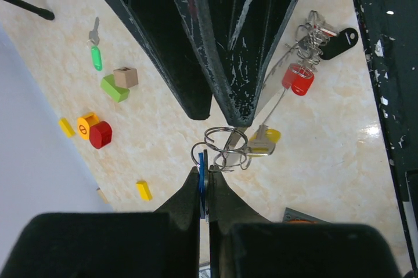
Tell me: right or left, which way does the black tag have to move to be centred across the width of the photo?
left
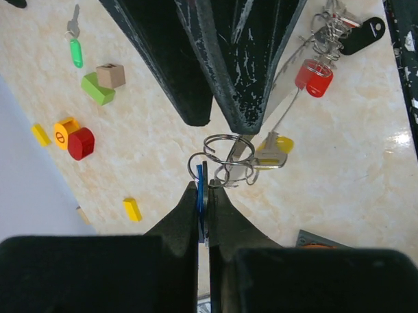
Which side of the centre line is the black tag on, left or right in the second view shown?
right
